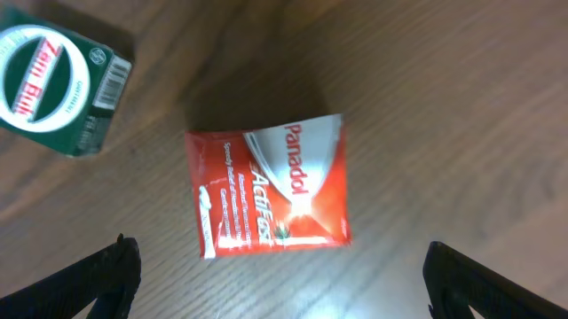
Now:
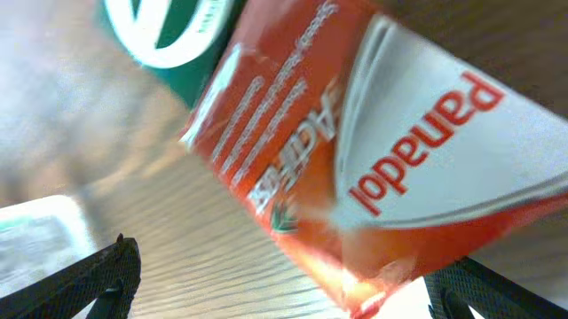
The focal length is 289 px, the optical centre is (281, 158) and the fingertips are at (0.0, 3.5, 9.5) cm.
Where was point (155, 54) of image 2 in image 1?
[31, 125]
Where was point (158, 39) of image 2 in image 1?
[33, 117]
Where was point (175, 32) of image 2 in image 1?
[47, 112]
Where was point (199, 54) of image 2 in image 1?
[66, 124]
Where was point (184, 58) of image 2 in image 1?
[54, 126]
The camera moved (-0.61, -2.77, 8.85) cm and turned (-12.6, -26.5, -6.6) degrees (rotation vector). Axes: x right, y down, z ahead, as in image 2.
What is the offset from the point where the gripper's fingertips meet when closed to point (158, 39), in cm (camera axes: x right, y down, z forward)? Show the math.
Same point in image 1: (33, 117)
Lens distortion: small
Corrected for the turn = (33, 117) rotated by (12.6, 26.5, 6.6) degrees = (209, 48)
Shift in x = 209 - 158 = 51 px
Pixels from centre = 209 - 281 = -72 px
Depth = (focal length * move right - pixels from centre * move ahead) / shift = (289 * (-0.61) - (-72) * 8.85) / 51 = (-176.29 - (-637.2)) / 51 = 460.91 / 51 = 9.0 cm
Right of the camera = (x - centre x) * depth / focal length = (158 - 281) * 9.0 / 289 = -3.8 cm
Down from the camera = (y - centre y) * depth / focal length = (39 - 158) * 9.0 / 289 = -3.7 cm
From the fingertips = (right, down, depth) - fingertips = (-3.8, -3.7, 9.0) - (0.0, 3.5, 9.5) = (-3.8, -7.2, -0.5) cm
Would the fingertips close on that exact spot? no
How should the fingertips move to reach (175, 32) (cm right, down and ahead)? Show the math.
Same point in image 1: (47, 112)
Lens distortion: small
Corrected for the turn = (47, 112) rotated by (12.6, 26.5, 6.6) degrees = (218, 44)
Shift in x = 218 - 175 = 43 px
Pixels from centre = 218 - 281 = -63 px
Depth = (focal length * move right - pixels from centre * move ahead) / shift = (289 * (-0.61) - (-63) * 8.85) / 43 = (-176.29 - (-557.55)) / 43 = 381.26 / 43 = 8.9 cm
Right of the camera = (x - centre x) * depth / focal length = (175 - 281) * 8.9 / 289 = -3.3 cm
Down from the camera = (y - centre y) * depth / focal length = (32 - 158) * 8.9 / 289 = -3.9 cm
From the fingertips = (right, down, depth) - fingertips = (-3.3, -3.9, 8.9) - (0.0, 3.5, 9.5) = (-3.3, -7.4, -0.6) cm
Would the fingertips close on that exact spot? no
